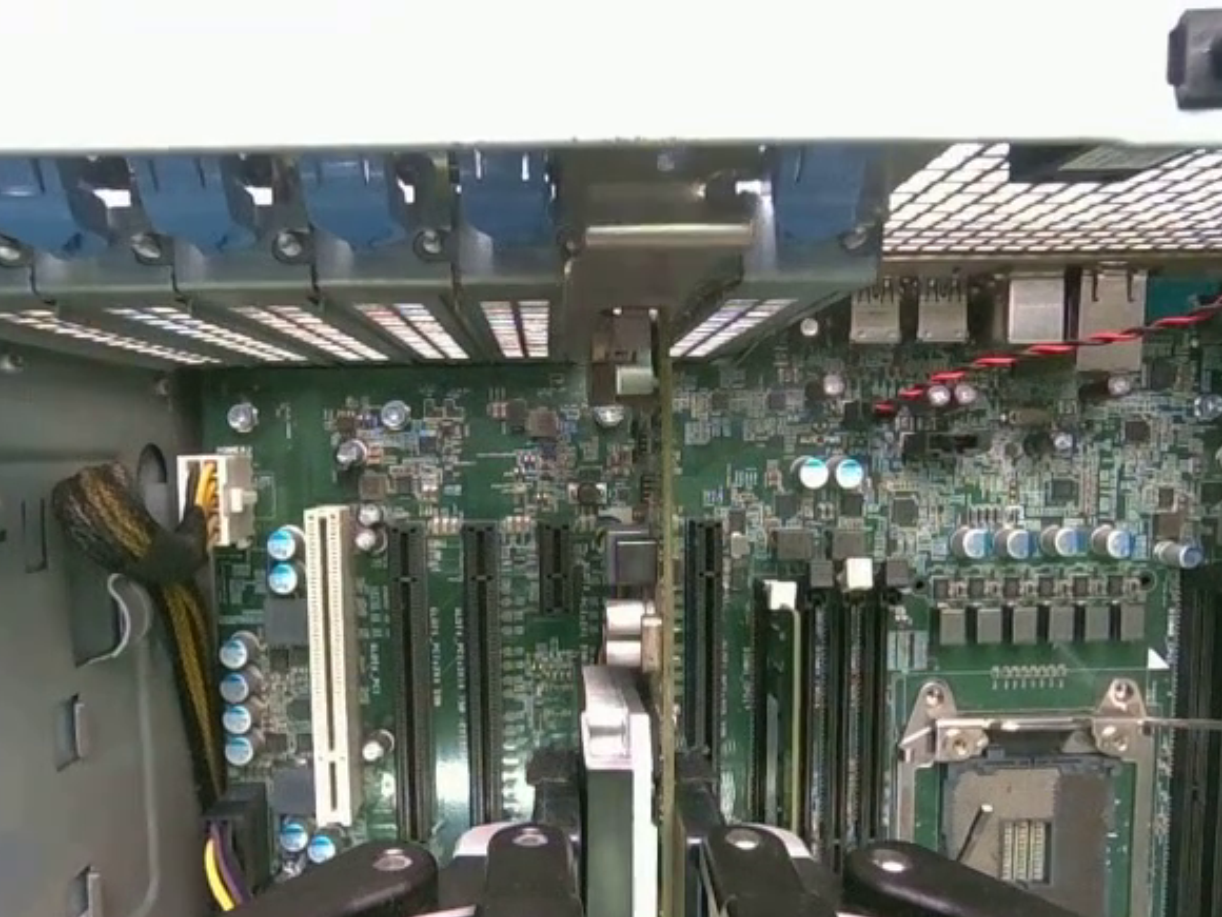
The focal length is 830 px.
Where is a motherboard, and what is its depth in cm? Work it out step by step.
Position in the image: (940, 563)
Opposite edges: (219, 635), (1180, 630)
Size in the image = √((1180 − 219)² + (635 − 630)²) = 961 px
True size ≈ 27.5 cm
Distance = focal length × true size ÷ size in the image = 830 × 27.5 ÷ 961 = 23.8 cm
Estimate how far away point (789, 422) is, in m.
0.230
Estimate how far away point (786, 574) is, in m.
0.233
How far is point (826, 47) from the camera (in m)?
0.078
